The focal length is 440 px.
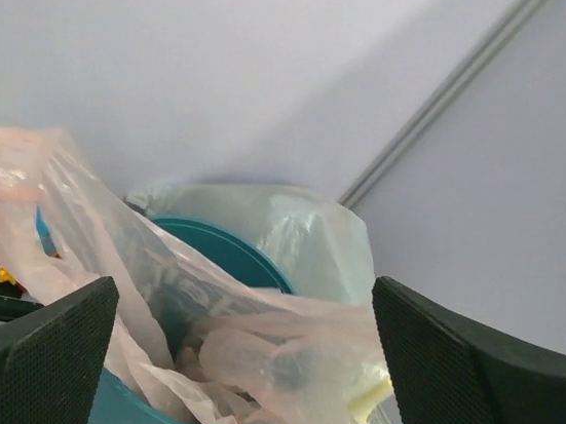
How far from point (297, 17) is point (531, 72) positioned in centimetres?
42.7

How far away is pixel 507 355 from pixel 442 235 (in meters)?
0.818

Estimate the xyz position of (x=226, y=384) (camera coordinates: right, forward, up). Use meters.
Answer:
(-0.046, 0.347, -0.138)

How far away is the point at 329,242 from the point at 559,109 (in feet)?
1.432

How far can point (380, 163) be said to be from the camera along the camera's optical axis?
0.945 metres

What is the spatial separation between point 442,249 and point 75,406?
0.827 m

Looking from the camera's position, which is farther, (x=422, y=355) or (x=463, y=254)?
(x=463, y=254)

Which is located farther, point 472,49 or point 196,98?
point 472,49

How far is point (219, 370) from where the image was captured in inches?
13.97

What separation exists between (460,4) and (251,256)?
1.706 feet

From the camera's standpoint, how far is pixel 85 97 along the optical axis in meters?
0.549

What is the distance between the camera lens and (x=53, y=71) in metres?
0.506

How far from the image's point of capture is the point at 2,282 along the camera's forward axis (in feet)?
1.843

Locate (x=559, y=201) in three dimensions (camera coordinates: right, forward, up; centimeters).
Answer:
(43.3, 72.2, 1.5)

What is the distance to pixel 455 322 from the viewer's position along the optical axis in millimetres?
103

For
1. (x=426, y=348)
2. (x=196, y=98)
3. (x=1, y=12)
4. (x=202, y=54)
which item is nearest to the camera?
(x=426, y=348)

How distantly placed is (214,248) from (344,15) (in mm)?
375

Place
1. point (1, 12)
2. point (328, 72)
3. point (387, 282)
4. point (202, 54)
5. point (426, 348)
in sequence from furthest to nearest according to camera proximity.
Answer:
1. point (328, 72)
2. point (202, 54)
3. point (1, 12)
4. point (387, 282)
5. point (426, 348)

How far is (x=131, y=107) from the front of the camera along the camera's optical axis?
23.23 inches

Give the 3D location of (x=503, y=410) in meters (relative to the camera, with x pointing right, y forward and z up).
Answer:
(0.037, 0.076, -0.034)

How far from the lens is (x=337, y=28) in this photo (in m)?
0.641

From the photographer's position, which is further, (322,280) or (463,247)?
(463,247)

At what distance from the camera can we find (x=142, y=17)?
50.5cm
